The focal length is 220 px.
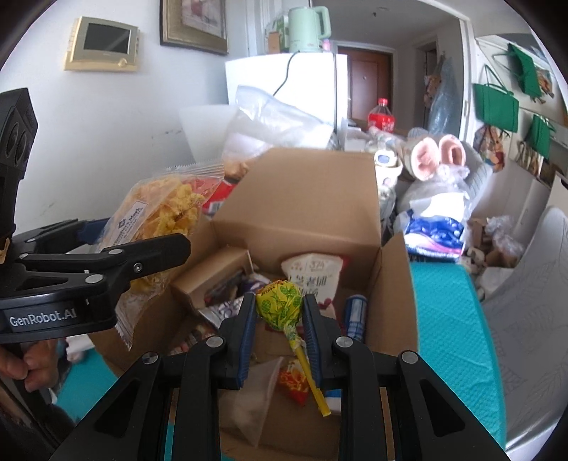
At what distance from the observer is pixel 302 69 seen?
65.9 centimetres

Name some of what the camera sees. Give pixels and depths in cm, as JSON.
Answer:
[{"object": "small can", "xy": [355, 312], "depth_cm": 23.6}, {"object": "lollipop", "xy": [280, 308], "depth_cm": 10.7}, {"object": "cardboard box", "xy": [312, 212], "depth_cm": 28.9}, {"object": "table mat", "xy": [451, 319], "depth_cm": 23.2}, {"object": "smaller carton", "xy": [212, 273], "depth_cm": 24.3}, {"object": "plush toy", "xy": [424, 158], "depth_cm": 34.6}]

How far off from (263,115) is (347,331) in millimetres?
389

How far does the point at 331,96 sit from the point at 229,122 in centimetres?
56.2

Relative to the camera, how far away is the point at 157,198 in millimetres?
128

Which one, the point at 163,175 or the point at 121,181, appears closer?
the point at 163,175

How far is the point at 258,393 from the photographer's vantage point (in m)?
0.162

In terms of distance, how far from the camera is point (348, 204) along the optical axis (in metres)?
0.293

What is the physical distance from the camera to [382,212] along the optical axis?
0.351 metres

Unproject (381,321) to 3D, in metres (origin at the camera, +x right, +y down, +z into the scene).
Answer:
(0.092, 0.072, 0.174)

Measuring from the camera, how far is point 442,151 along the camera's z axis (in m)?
0.340

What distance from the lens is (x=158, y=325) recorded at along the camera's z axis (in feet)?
0.715

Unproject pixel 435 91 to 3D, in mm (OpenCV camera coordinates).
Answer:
(1453, -1404, 1271)

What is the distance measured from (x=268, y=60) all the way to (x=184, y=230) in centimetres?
88.6

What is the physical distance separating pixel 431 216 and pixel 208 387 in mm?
411

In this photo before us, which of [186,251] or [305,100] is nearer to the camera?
[186,251]

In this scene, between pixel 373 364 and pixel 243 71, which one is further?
pixel 243 71

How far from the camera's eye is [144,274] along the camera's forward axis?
9.0cm
